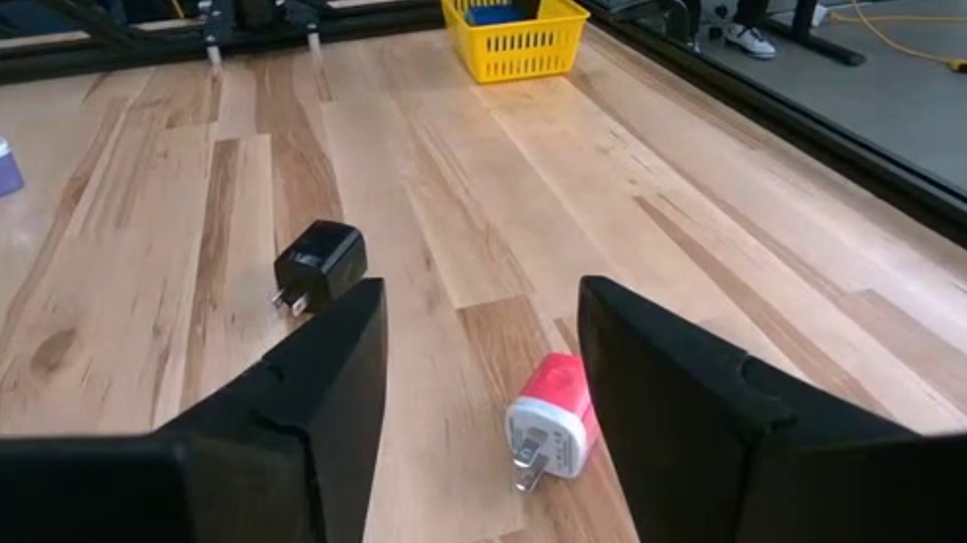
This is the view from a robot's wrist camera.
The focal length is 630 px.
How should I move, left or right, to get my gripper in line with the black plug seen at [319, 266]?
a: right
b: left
b
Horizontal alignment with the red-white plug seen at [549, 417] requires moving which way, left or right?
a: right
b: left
a
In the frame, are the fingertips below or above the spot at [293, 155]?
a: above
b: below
b
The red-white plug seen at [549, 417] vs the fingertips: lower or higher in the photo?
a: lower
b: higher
a
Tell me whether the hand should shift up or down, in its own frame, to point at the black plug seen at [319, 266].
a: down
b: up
a
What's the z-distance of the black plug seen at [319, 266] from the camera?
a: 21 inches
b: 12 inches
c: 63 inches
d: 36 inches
b
